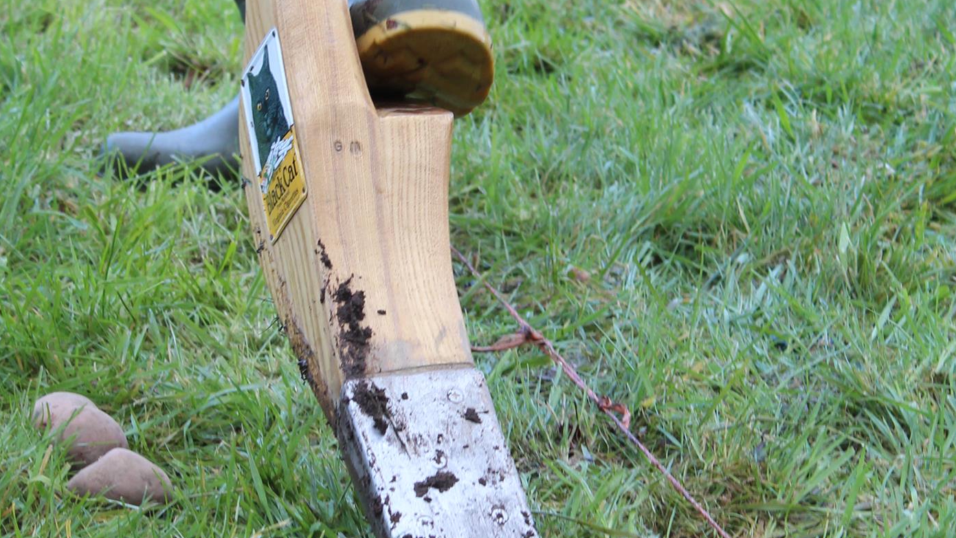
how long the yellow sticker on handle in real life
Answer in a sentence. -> In real life, the yellow sticker on handle is about 15cm long.
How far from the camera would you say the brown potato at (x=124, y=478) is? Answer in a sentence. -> Along the camera's viewing axis, the brown potato at (x=124, y=478) is 134cm out.
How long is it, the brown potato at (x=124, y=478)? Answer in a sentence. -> The estimate for the length of the brown potato at (x=124, y=478) is 7cm.
